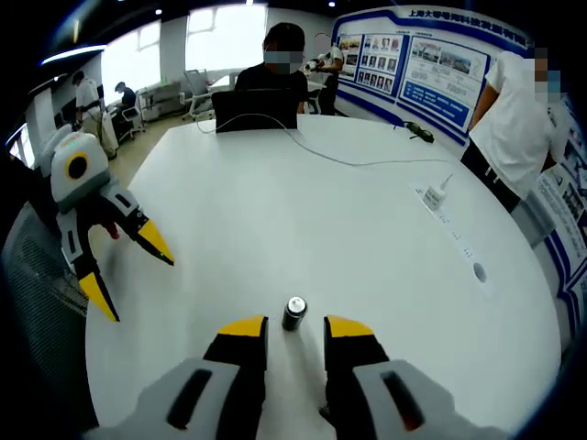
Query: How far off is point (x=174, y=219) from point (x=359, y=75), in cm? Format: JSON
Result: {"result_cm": 382.6}
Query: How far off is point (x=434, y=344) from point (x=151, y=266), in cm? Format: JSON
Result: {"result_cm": 34.3}
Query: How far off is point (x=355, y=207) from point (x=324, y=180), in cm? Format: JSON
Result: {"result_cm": 7.8}
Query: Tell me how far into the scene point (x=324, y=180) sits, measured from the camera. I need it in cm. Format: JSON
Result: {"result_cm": 32.6}
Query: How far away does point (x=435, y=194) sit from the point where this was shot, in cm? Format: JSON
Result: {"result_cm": 29.0}
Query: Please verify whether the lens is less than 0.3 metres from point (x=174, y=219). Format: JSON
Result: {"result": true}
